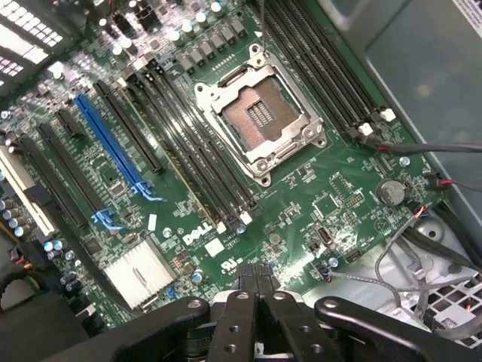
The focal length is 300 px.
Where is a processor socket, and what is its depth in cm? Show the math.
Location: (260, 113)
Endpoints: (230, 71), (289, 156)
Size in pixels = √((289 − 230)² + (156 − 71)²) = 103 px
True size ≈ 8.4 cm
Distance = focal length × true size ÷ size in pixels = 300 × 8.4 ÷ 103 = 24.5 cm
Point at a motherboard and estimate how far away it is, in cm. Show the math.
Location: (193, 148)
Endpoints: (52, 261), (348, 49)
Size in pixels = √((348 − 52)² + (261 − 49)²) = 364 px
True size ≈ 31.1 cm
Distance = focal length × true size ÷ size in pixels = 300 × 31.1 ÷ 364 = 25.6 cm
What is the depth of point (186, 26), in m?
0.241
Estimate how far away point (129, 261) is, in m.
0.246
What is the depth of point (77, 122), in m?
0.255
